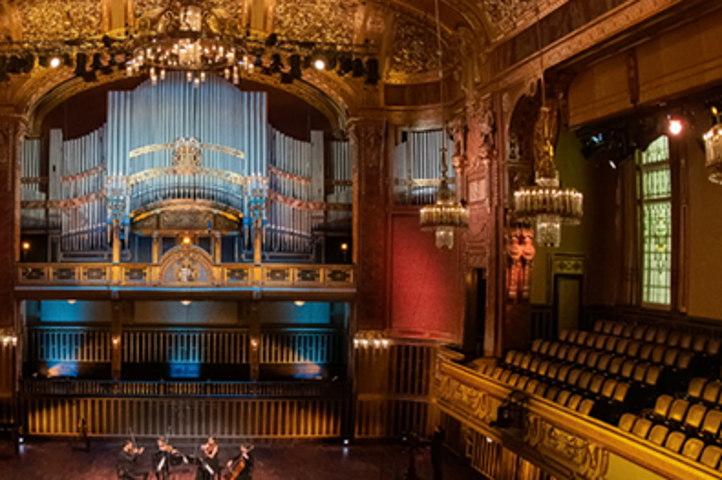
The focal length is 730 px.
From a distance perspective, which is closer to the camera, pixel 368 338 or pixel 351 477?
pixel 351 477

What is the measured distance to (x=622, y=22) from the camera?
1095 cm

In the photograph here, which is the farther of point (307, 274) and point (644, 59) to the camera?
point (307, 274)

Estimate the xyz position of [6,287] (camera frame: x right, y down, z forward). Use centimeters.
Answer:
(-720, 93, 1367)

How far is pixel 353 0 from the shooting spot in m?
14.4

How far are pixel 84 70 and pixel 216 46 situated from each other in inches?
154

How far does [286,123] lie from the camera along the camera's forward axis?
16.5m

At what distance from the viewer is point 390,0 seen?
1399cm

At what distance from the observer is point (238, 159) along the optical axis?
14391 millimetres

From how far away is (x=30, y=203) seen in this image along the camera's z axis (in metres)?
14.2

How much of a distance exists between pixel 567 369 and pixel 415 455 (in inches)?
139

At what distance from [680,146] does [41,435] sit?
12779mm

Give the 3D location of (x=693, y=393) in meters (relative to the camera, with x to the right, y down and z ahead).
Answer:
(3.96, 1.99, 10.30)

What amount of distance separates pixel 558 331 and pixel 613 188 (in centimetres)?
291

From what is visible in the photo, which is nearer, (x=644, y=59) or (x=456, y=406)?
(x=644, y=59)

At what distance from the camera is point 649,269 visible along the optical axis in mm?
14859

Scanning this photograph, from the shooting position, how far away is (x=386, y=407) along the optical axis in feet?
50.4

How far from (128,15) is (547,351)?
31.4 feet

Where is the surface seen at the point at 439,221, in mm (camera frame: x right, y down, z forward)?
(964, -206, 10980)

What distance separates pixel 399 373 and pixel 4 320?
818cm

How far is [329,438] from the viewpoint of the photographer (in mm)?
14961
